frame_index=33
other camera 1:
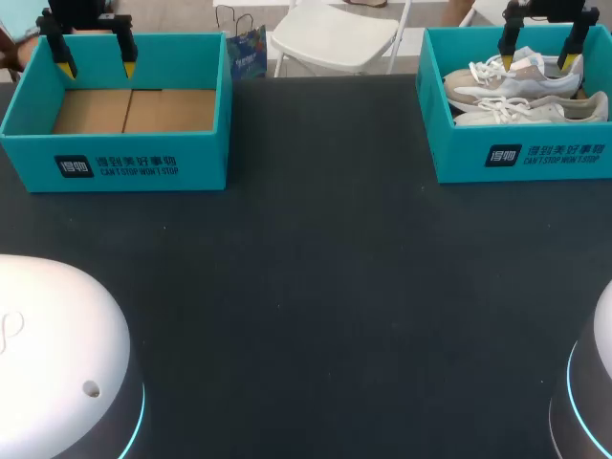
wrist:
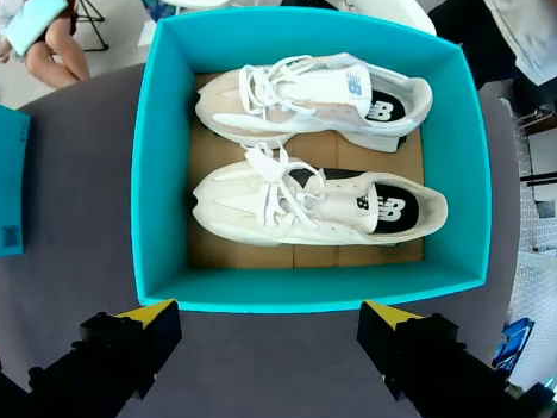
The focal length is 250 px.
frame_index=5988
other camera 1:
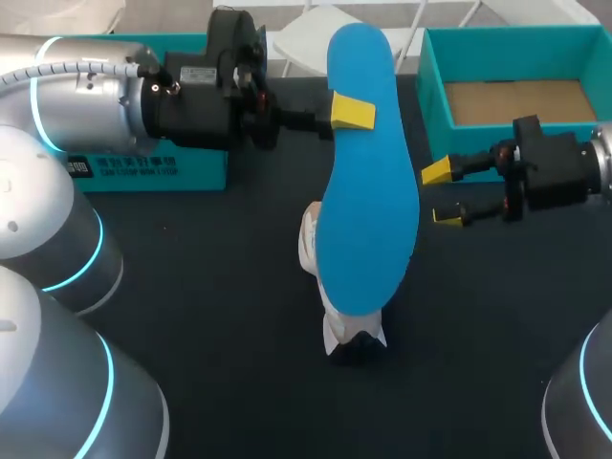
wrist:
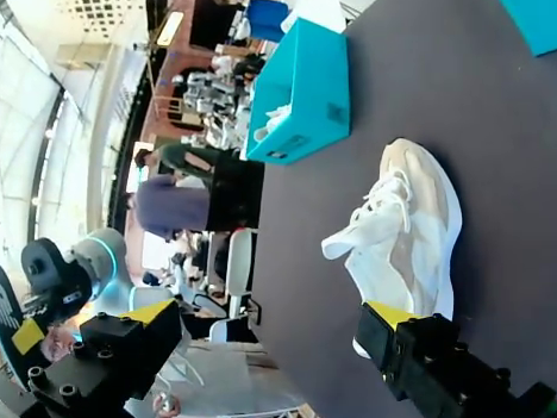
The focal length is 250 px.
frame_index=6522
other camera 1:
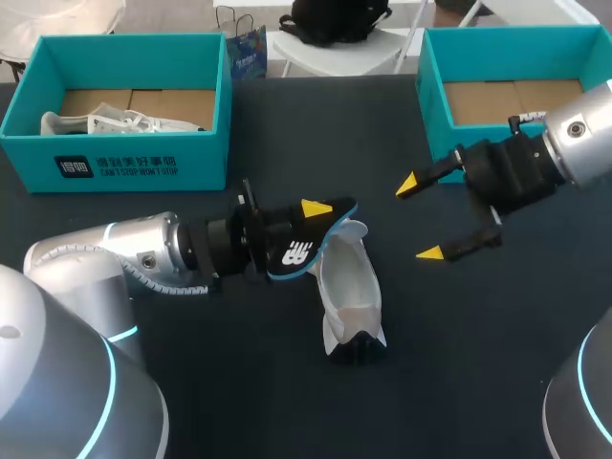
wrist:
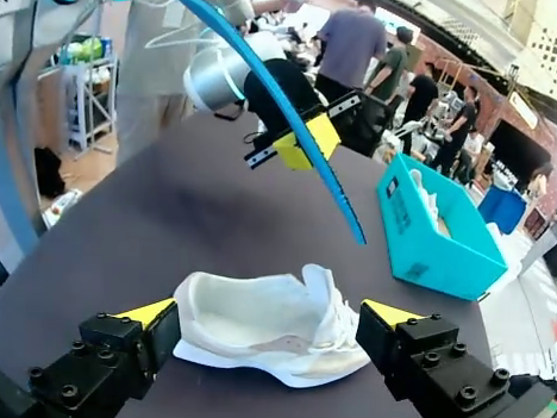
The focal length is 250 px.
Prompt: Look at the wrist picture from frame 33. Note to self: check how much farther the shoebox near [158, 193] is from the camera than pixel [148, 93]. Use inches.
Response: From the viewpoint, the shoebox near [158, 193] is farther than pixel [148, 93] by approximately 1.6 inches.

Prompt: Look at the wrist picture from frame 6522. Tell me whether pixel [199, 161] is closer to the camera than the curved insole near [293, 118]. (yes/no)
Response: No.

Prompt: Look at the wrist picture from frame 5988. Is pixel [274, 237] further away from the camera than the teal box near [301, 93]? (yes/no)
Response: Yes.

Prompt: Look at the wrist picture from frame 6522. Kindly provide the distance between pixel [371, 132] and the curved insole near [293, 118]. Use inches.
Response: Measured point to point, pixel [371, 132] and the curved insole near [293, 118] are 70.1 inches apart.

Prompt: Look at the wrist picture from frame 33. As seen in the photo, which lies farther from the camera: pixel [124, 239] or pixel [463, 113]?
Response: Comparing pixel [463, 113] and pixel [124, 239], the more distant object is pixel [124, 239].

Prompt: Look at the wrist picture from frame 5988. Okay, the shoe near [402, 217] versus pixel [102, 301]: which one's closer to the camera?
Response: Of the shoe near [402, 217] and pixel [102, 301], nearest the camera position is the shoe near [402, 217].

